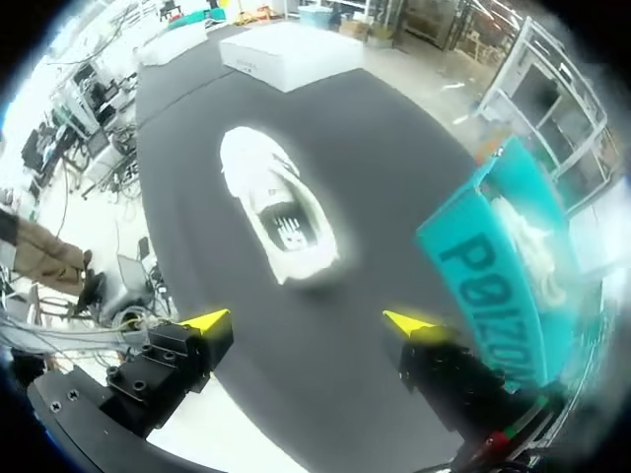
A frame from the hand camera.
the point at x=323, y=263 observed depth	9in
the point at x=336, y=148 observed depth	14in
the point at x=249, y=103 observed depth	16in
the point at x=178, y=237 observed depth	12in
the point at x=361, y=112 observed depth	16in
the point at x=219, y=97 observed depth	17in
